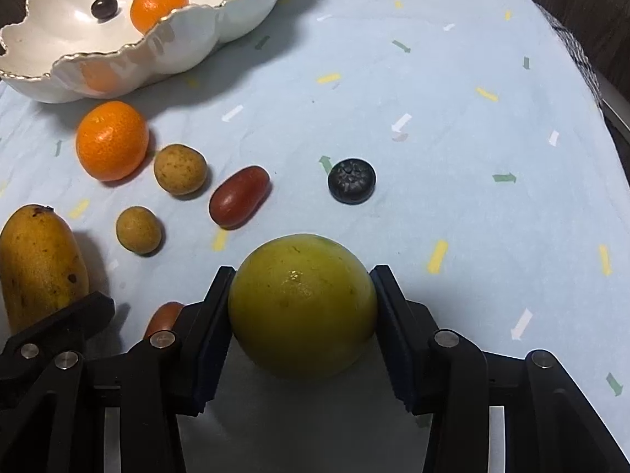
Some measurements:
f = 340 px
Depth of the mandarin at <112, 137> from the viewer?
About 15.7 cm.

How far should the jaws open to grab the blueberry at <351, 179>?
About 2.1 cm.

Distance between the yellow-green fruit at <302, 301> and the mandarin at <112, 137> please
About 13.5 cm.

